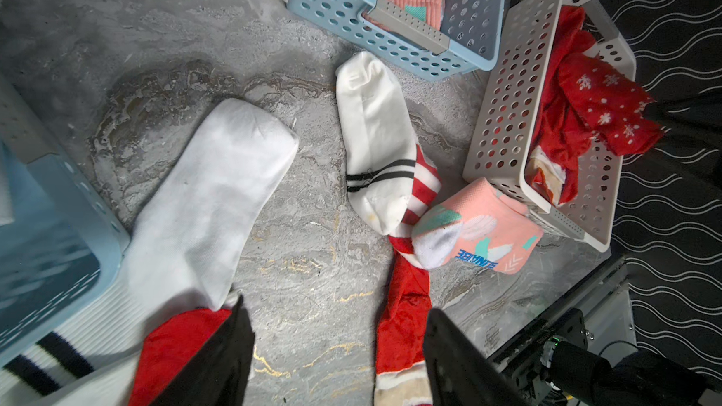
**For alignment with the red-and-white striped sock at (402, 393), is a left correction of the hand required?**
no

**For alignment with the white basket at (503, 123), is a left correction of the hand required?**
no

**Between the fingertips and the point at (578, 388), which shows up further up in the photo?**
the fingertips

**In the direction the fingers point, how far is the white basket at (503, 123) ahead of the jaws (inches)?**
roughly 10.3 inches

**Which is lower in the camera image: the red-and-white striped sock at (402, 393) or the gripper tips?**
the red-and-white striped sock at (402, 393)

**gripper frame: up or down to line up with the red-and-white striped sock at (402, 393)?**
down

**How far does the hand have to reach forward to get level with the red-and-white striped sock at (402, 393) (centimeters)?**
roughly 10.4 centimeters

